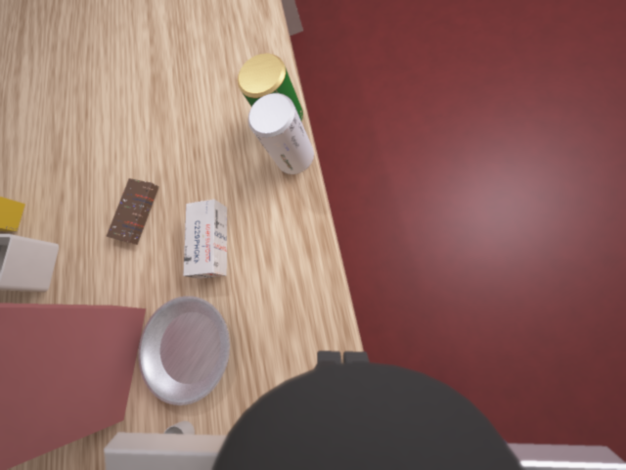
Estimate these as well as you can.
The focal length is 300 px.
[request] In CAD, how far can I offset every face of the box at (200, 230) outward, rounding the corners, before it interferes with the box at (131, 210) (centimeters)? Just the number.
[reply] 10.2
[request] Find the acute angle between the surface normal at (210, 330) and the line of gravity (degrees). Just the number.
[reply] 1
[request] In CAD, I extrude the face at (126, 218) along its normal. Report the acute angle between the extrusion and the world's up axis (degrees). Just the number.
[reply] 0
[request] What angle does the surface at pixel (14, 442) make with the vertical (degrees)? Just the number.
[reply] 0
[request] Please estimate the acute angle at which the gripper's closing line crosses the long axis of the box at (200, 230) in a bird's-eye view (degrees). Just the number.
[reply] 85
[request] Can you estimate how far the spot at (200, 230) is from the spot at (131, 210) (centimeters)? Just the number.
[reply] 16.6
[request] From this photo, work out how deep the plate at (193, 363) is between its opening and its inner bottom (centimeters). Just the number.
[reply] 1.7
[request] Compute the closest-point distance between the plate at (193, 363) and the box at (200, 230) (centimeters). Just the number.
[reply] 2.9
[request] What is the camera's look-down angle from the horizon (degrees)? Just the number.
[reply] 71
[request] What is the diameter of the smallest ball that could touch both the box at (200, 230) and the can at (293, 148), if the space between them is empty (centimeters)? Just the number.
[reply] 11.2
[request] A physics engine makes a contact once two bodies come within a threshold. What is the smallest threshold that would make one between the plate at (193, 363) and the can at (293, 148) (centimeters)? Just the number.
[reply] 23.9
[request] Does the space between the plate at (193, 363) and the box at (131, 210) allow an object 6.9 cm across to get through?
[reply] Yes
